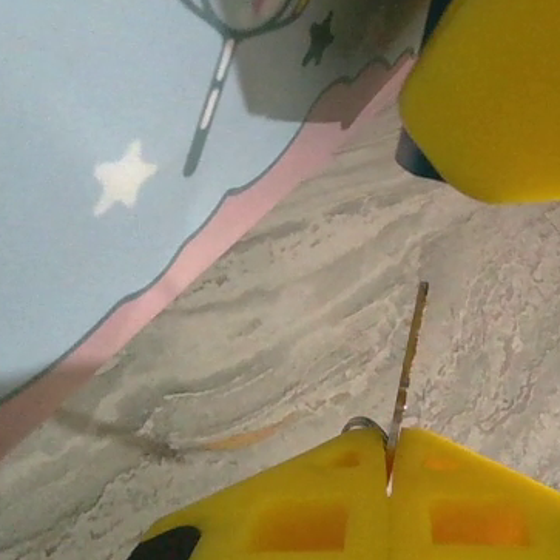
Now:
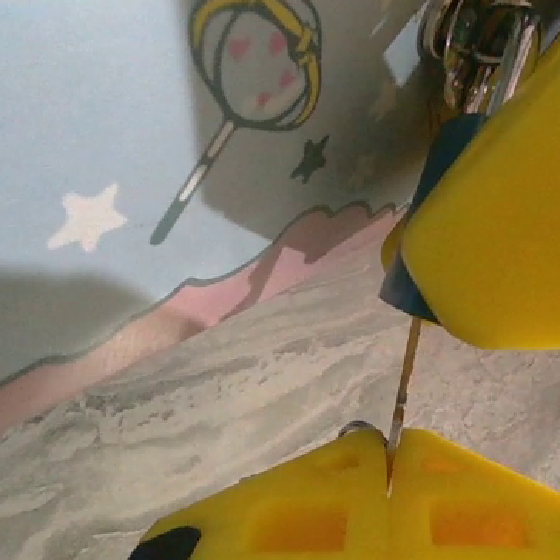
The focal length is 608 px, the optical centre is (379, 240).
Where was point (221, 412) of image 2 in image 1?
[276, 276]
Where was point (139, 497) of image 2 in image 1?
[204, 360]
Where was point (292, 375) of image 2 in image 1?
[346, 237]
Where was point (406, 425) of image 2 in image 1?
[472, 281]
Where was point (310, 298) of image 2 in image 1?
[357, 159]
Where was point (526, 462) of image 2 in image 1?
out of view
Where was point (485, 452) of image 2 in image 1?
[557, 306]
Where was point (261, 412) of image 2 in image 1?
[318, 274]
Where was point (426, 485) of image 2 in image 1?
on the gripper
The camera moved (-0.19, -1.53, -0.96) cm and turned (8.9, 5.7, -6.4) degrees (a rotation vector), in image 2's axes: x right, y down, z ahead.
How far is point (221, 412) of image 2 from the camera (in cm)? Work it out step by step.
In image 1: (276, 276)
Lens distortion: small
Without the rotation = (276, 276) rotated by (-8.9, -5.7, 6.4) degrees = (201, 358)
Shift in y = 358 - 412 = -54 px
Pixels from centre = 358 - 240 = 118 px
Depth = (focal length × move down - pixels from centre × move ahead) / shift = (608 × (-1.53) - 118 × (-0.96)) / (-54) = (-930.24 - (-113.28)) / (-54) = -816.96 / (-54) = 15.1 cm
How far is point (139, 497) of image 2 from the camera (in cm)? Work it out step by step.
In image 1: (204, 360)
Lens distortion: small
Without the rotation = (204, 360) rotated by (-8.9, -5.7, 6.4) degrees = (108, 442)
Shift in y = 442 - 497 = -55 px
Pixels from centre = 442 - 240 = 202 px
Depth = (focal length × move down - pixels from centre × move ahead) / shift = (608 × (-1.53) - 202 × (-0.96)) / (-55) = (-930.24 - (-193.92)) / (-55) = -736.32 / (-55) = 13.4 cm
